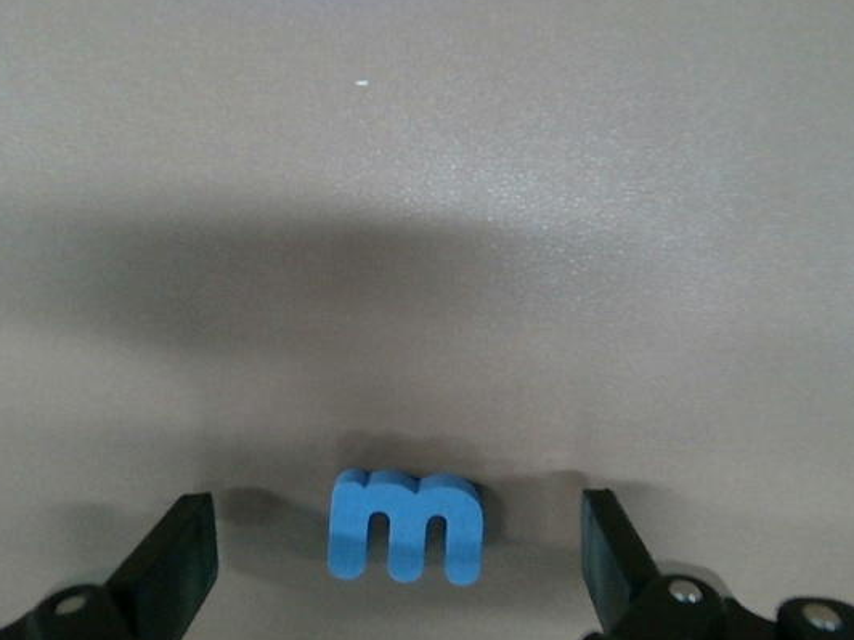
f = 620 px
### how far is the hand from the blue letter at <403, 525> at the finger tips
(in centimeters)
2.3 centimeters.

